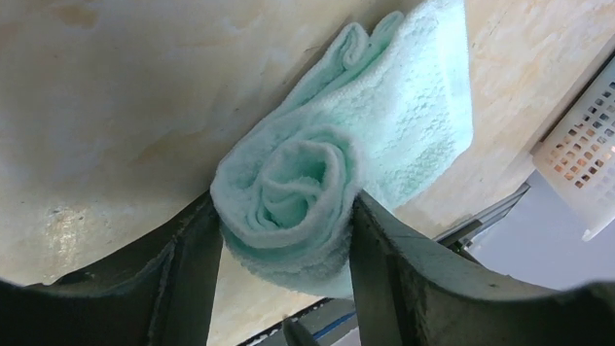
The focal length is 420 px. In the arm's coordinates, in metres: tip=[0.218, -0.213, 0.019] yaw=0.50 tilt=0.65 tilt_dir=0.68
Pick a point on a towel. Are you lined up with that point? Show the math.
Towel: pixel (347, 152)
Where the gripper would land if lowered straight down: (281, 197)
Error right in the picture: about 0.017 m
Error up in the picture: about 0.024 m
Picture right, in the arm's axes = (cos(yaw), sin(yaw)) = (cos(0.50), sin(0.50)) = (0.878, 0.479)
Picture up, in the arm's axes = (-sin(yaw), cos(yaw)) = (-0.479, 0.878)
Move = error right * picture right + error up * picture up = 0.017 * (0.878, 0.479) + 0.024 * (-0.479, 0.878) = (0.003, 0.029) m
Goal = tip + move = (0.218, -0.213) + (0.003, 0.029) = (0.221, -0.184) m
Distance to move = sqrt(0.003^2 + 0.029^2) = 0.029 m
Lined up (within 0.02 m)? 0.029 >= 0.02, so no
